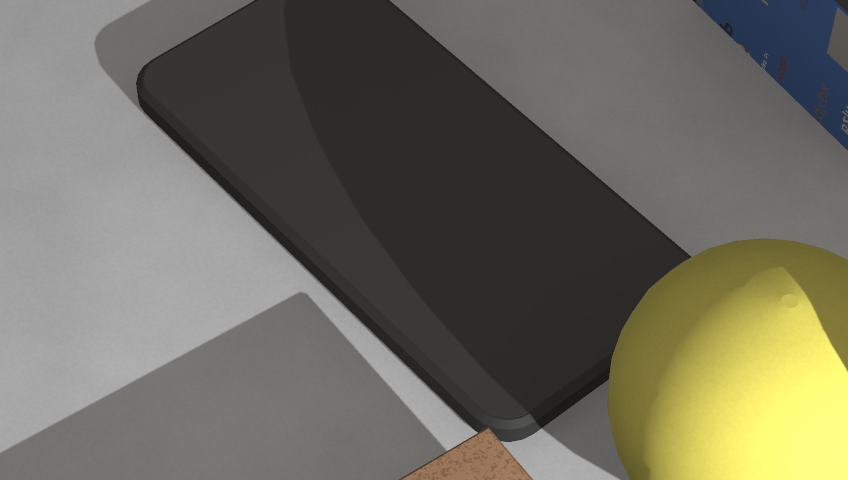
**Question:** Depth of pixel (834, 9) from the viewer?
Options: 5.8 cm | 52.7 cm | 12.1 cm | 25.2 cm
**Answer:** 52.7 cm

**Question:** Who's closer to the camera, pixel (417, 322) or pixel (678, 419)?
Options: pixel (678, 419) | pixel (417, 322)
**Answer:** pixel (678, 419)

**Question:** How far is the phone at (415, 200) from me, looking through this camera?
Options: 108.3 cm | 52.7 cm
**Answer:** 52.7 cm

